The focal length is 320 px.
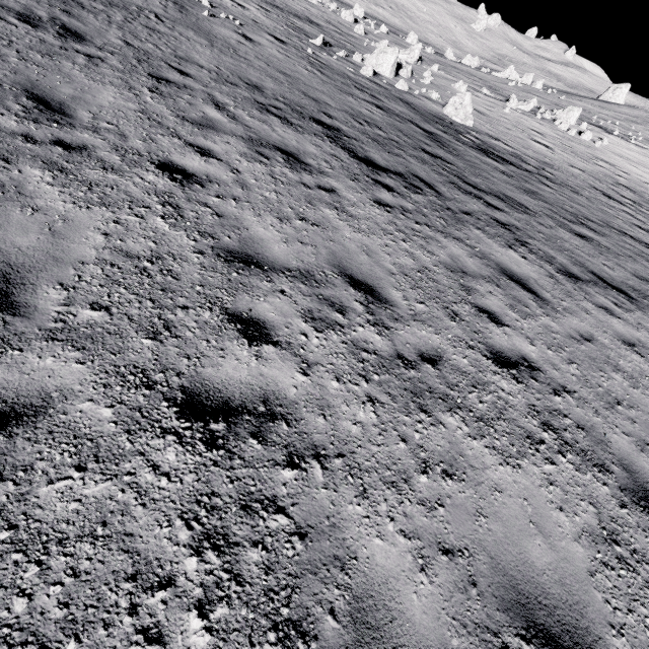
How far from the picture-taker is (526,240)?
870 cm

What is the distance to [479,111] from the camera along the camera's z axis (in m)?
21.4

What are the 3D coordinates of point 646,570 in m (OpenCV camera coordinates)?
(3.24, 2.48, 3.27)

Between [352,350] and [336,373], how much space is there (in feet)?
1.44

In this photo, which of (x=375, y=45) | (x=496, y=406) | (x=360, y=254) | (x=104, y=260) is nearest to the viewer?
(x=104, y=260)

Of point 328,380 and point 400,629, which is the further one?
point 328,380

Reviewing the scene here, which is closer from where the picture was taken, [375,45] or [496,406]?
[496,406]

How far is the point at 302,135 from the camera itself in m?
8.09

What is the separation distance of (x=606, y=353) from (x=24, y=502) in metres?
8.23

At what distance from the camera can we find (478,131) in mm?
17156

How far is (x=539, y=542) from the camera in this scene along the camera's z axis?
3.07 metres

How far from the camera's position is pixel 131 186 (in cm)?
447

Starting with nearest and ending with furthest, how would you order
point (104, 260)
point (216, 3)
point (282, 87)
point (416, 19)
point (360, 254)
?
1. point (104, 260)
2. point (360, 254)
3. point (282, 87)
4. point (216, 3)
5. point (416, 19)

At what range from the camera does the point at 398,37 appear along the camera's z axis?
39.4m

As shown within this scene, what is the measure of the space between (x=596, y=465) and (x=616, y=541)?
87 cm

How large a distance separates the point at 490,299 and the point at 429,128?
1143 centimetres

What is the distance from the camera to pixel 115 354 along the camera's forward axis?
286 cm

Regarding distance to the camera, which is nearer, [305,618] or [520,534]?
[305,618]

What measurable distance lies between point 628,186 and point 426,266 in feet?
75.5

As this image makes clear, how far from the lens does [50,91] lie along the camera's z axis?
17.7 ft

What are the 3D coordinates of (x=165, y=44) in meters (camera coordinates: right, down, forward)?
(-4.46, -7.88, 9.12)

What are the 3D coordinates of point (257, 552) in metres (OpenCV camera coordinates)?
(-0.47, 1.60, 2.28)

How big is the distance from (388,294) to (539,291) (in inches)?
162
